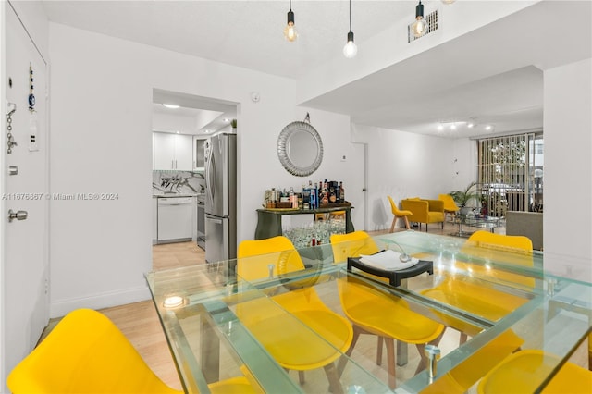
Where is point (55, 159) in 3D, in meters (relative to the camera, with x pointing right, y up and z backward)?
(-2.05, 0.32, -2.45)

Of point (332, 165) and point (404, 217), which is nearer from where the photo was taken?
point (332, 165)

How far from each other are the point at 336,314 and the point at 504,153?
8.50 metres

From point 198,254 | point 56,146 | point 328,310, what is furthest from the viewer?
point 198,254

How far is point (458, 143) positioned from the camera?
862cm

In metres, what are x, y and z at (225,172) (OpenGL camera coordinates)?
(-0.90, 0.31, -3.65)

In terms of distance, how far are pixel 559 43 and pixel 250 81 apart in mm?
2823

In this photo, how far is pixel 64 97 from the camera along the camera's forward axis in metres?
2.48

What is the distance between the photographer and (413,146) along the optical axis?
783 centimetres

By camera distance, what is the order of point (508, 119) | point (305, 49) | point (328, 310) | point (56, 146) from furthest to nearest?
point (508, 119) > point (305, 49) > point (56, 146) > point (328, 310)

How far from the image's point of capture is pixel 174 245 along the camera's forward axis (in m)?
5.41

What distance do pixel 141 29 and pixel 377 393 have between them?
3142 millimetres

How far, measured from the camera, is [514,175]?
24.8ft

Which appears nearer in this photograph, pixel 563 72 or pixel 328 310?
pixel 328 310

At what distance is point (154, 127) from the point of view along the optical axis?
18.0 feet

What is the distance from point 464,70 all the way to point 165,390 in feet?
10.2

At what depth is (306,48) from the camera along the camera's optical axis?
9.50ft

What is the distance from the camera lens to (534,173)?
7129 millimetres

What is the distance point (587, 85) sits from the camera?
2348mm

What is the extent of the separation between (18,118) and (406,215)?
6.41 m

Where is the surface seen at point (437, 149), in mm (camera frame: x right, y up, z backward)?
(4159, 1395, -8398)

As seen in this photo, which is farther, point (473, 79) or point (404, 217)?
point (404, 217)

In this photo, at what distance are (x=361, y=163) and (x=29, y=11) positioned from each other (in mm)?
6011
